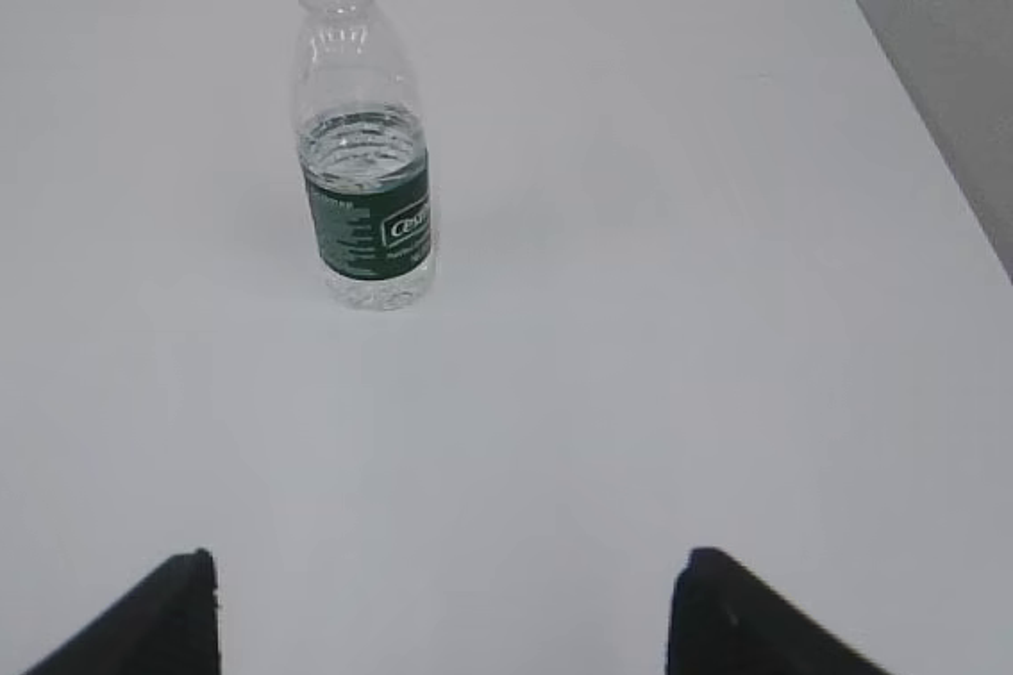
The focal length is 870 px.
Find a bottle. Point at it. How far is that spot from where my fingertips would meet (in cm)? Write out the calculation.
Where the fingertips would meet: pixel (436, 580), depth ≈ 12.1 cm
Bottle: pixel (367, 165), depth ≈ 38.8 cm
Ahead = object depth - fingertip depth = 38.8 - 12.1 = 26.7 cm
Right of the fingertips ≈ -3.3 cm
Down from the fingertips ≈ -12.8 cm
Distance = sqrt(ahead^2 + right^2 + down^2) = sqrt(26.7^2 + (-3.3)^2 + (-12.8)^2) = 29.8 cm
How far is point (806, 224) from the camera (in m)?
0.484
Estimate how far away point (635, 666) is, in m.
0.337
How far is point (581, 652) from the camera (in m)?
0.341
